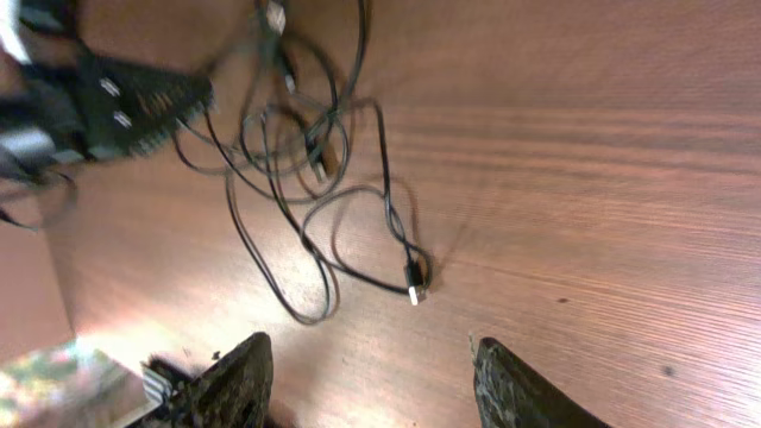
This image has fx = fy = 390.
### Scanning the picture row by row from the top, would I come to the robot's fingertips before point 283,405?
Yes.

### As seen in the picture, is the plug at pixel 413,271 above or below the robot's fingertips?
Above.

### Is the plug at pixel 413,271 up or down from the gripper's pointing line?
Down.

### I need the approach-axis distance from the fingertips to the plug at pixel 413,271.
Approximately 17.9 cm.

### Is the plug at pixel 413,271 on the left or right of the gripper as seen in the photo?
Right.

